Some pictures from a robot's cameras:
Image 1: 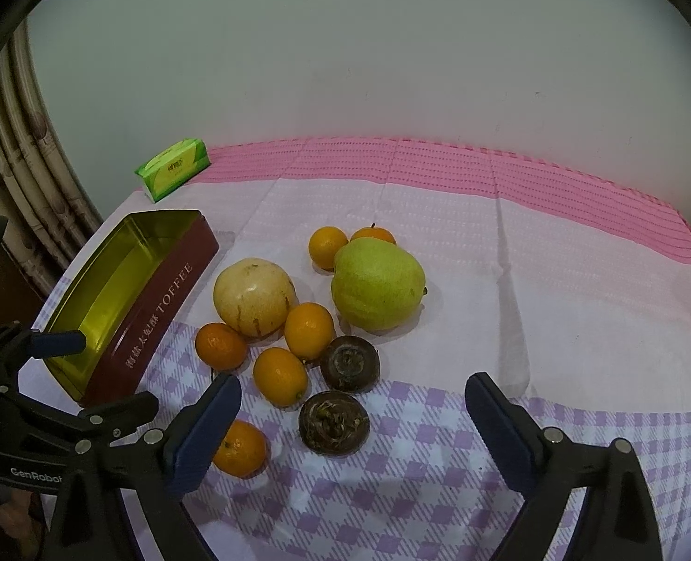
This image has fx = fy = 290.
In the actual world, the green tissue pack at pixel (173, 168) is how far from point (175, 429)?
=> ~496 mm
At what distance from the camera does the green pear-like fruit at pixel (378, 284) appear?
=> ~173 mm
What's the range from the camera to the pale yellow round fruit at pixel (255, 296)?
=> ~192 mm
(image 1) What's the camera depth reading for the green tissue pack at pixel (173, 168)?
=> ~414 mm
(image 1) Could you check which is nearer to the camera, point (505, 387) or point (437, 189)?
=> point (505, 387)
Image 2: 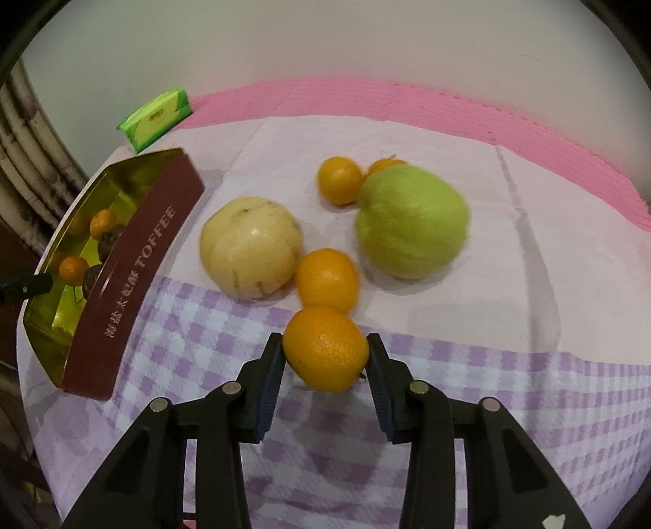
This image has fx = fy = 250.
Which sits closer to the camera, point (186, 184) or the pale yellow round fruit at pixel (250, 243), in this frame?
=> the pale yellow round fruit at pixel (250, 243)
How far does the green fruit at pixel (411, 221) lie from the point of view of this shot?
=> ~108 mm
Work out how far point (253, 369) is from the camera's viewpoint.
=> ~87 mm
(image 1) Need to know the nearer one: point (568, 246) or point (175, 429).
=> point (175, 429)
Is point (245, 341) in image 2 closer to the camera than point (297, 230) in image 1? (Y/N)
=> Y
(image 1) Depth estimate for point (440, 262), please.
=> ~249 mm
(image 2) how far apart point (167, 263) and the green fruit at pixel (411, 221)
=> ~184 mm
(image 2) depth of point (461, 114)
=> ~254 mm
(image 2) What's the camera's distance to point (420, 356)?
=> ~129 mm
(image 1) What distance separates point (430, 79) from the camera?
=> ~335 mm
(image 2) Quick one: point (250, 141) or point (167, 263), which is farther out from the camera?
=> point (250, 141)
